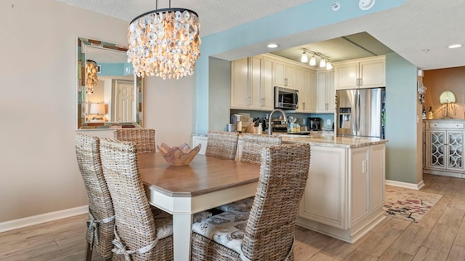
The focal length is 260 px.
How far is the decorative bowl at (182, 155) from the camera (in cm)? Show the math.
Edges: (157, 146), (201, 147)
Actual size ≈ 34.9 cm
Apparent size = √((201 - 157)² + (147 - 146)²) = 44 px
Depth = focal length × actual size / apparent size = 260 × 34.9 / 44 = 206.2 cm
